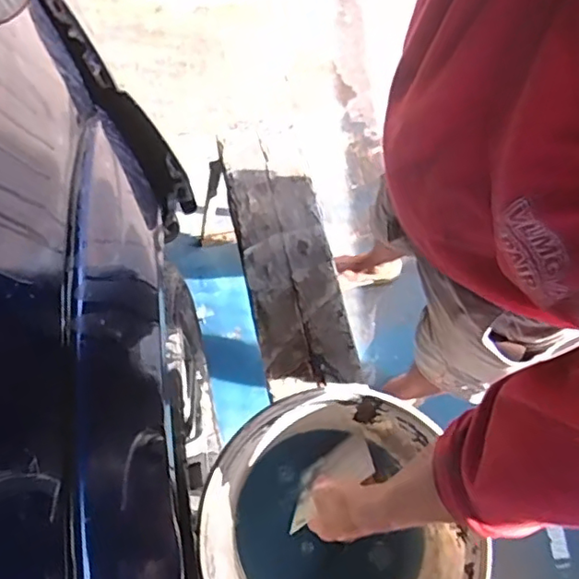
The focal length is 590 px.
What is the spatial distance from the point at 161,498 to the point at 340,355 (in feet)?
1.326

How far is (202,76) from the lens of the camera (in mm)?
1831

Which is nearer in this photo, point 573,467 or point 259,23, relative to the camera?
point 573,467

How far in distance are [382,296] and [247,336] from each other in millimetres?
381

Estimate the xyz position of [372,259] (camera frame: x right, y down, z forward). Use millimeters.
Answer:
(200, -72, 1433)

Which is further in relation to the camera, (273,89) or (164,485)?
(273,89)

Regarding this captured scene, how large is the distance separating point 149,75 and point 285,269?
1013 mm

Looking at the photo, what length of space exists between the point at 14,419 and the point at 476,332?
0.482 meters

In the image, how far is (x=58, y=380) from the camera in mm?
523

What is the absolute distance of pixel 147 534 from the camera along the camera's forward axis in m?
0.692

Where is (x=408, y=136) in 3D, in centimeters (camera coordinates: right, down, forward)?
(8.6, -11.0, 43.1)

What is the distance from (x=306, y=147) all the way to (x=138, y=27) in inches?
29.01

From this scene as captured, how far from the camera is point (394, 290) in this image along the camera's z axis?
1.543 meters

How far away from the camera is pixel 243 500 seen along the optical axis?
0.814 metres

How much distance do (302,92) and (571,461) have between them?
163.3 cm

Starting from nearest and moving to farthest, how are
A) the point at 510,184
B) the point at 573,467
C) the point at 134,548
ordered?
the point at 510,184 → the point at 573,467 → the point at 134,548

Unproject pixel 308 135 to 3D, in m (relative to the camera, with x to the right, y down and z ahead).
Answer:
(0.056, -0.459, 1.764)

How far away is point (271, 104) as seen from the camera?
1.819m

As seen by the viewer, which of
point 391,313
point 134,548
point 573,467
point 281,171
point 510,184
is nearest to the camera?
point 510,184

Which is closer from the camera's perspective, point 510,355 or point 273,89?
point 510,355

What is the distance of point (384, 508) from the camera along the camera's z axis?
23.26 inches

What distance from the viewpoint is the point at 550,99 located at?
0.267 meters

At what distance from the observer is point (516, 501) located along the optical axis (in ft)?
1.414
